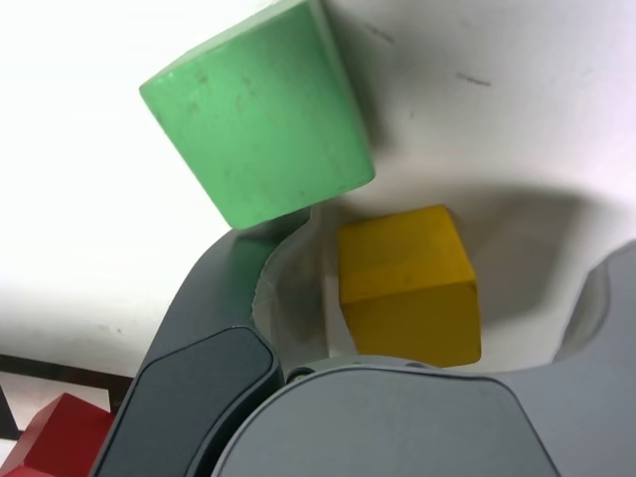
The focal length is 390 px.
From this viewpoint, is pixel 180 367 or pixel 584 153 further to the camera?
pixel 584 153

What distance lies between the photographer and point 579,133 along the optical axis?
0.123m

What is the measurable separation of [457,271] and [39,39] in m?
0.138

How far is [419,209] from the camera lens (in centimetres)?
14.0

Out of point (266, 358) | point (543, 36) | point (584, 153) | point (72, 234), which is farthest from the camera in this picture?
point (72, 234)

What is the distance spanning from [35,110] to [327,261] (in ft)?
0.371

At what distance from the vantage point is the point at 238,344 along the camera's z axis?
72 millimetres

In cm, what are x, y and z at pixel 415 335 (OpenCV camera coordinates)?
(3.1, 3.0, 12.0)

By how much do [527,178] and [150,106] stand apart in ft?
0.394

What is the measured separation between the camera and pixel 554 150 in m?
0.127

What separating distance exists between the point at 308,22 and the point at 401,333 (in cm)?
8.9

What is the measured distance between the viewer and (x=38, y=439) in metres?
0.204

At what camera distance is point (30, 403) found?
235 mm

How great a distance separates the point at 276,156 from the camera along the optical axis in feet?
0.291

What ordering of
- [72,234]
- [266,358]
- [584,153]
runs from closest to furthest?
[266,358] → [584,153] → [72,234]

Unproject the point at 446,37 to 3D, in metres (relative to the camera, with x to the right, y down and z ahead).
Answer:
(0.037, -0.057, 0.108)

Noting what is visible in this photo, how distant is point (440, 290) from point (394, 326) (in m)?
0.018

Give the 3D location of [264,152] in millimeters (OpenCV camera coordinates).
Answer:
(-11, -20, 88)

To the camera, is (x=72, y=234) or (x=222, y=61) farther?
(x=72, y=234)

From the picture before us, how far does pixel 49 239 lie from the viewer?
0.156m

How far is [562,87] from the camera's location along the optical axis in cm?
11.5

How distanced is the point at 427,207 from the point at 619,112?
2.51 inches
